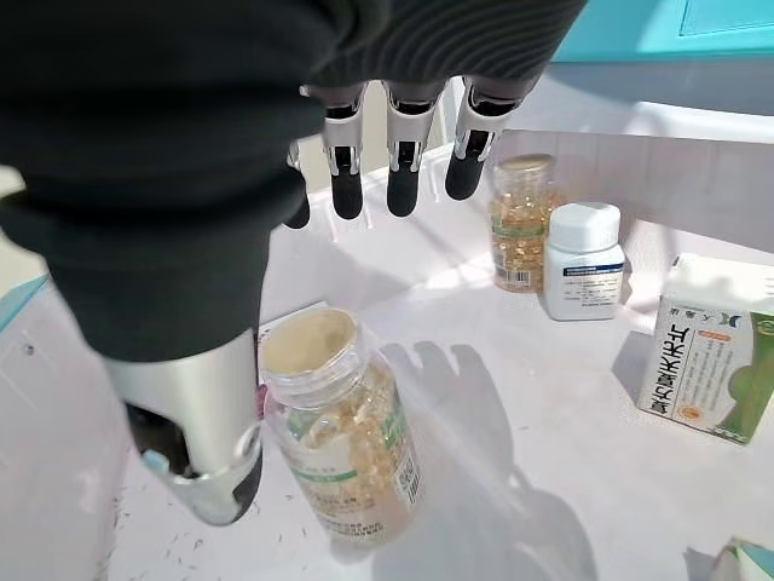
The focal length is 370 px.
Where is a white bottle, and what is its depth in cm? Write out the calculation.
Pixel: (583, 260)
Opposite edges: (584, 202), (584, 321)
Apparent size = 321 - 202 = 119 px
Real size ≈ 7.6 cm
Distance = focal length × real size / apparent size = 370 × 7.6 / 119 = 23.6 cm
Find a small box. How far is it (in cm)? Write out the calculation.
Pixel: (708, 362)
Opposite edges: (696, 428), (737, 264)
Apparent size = √((737 - 696)² + (428 - 264)²) = 169 px
Real size ≈ 7.5 cm
Distance = focal length × real size / apparent size = 370 × 7.5 / 169 = 16.4 cm
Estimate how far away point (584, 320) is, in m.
0.245
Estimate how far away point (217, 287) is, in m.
0.054
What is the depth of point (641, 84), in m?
0.167
